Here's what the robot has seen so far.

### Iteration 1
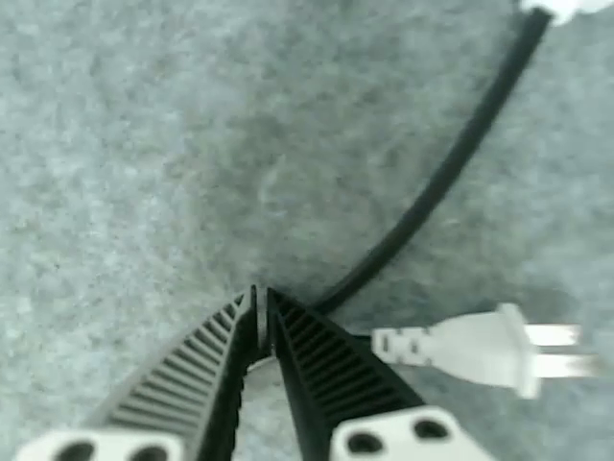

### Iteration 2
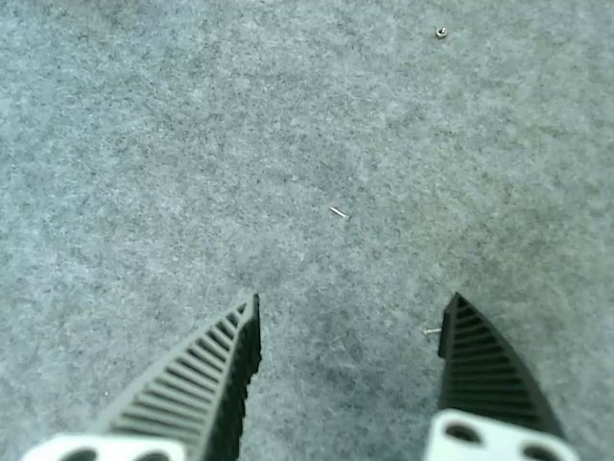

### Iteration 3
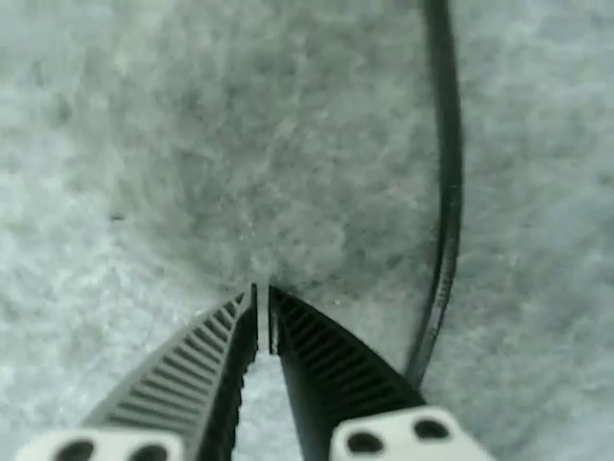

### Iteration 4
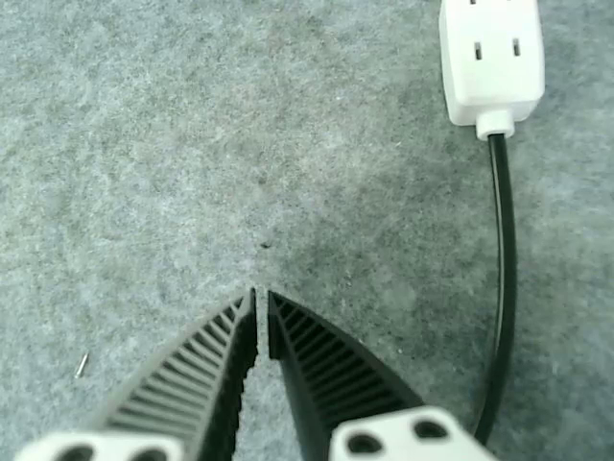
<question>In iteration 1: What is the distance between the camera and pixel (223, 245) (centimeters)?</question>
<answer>about 13.5 centimeters</answer>
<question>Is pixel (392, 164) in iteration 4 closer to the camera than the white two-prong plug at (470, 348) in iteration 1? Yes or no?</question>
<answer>no</answer>
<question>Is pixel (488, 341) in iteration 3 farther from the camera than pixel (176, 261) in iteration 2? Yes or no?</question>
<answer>no</answer>
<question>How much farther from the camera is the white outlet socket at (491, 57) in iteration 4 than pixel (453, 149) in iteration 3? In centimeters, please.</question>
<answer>3.8 centimeters</answer>
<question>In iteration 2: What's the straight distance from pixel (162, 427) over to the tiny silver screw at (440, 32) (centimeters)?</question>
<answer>about 17.2 centimeters</answer>
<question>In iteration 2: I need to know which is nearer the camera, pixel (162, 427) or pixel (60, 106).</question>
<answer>pixel (162, 427)</answer>
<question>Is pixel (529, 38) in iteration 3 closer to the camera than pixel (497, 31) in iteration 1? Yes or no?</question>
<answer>yes</answer>
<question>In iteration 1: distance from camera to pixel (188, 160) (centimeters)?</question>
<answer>about 13.1 centimeters</answer>
